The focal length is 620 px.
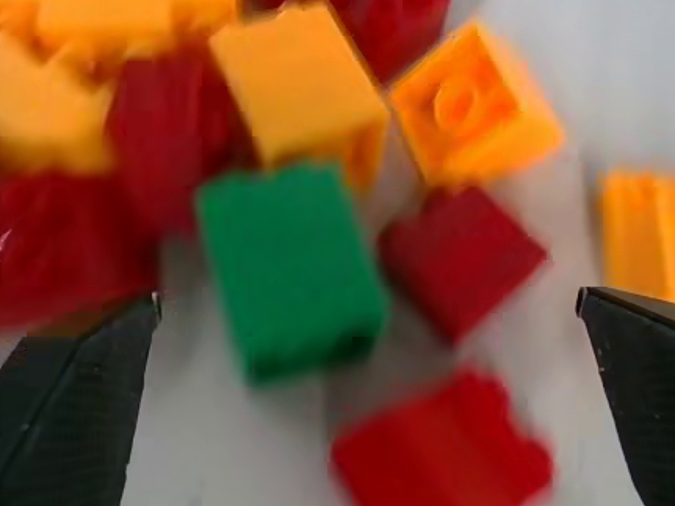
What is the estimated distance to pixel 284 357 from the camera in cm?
12.2

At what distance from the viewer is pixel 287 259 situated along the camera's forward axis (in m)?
0.124

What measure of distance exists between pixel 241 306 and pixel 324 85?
58 millimetres

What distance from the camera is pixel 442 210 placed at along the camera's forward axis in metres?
0.150

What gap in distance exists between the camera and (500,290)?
142mm

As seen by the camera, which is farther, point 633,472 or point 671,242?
point 671,242

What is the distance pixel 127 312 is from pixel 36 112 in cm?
6.9

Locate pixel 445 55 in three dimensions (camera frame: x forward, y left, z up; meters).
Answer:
(0.151, -0.026, 0.048)

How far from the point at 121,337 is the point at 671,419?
0.073 m

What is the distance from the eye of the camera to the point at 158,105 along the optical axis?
0.451ft

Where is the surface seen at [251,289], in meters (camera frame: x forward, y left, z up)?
(0.121, 0.017, -0.007)

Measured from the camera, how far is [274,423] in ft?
0.424

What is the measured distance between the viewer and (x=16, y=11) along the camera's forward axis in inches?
5.81

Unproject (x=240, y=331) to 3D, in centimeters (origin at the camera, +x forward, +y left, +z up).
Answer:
(11.7, 1.8, -1.5)

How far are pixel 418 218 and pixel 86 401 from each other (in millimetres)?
95

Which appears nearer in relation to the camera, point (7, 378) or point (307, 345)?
point (7, 378)

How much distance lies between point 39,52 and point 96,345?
103 mm

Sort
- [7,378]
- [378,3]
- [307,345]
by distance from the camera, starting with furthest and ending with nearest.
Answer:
[378,3] > [307,345] > [7,378]

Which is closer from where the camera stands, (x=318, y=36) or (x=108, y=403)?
(x=108, y=403)

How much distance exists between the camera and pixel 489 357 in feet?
0.472

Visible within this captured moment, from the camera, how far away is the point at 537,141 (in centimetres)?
15.9

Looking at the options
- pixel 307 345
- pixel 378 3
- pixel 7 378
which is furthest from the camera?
pixel 378 3

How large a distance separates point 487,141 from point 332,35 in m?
0.046
